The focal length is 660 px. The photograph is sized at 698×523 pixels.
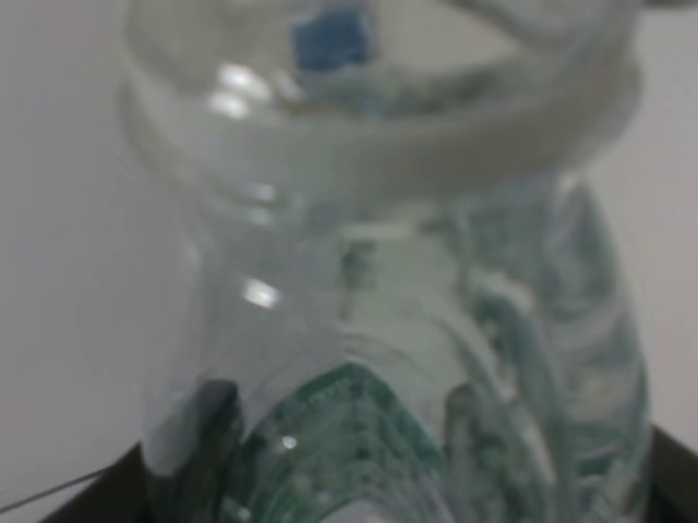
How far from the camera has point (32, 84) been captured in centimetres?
25.8
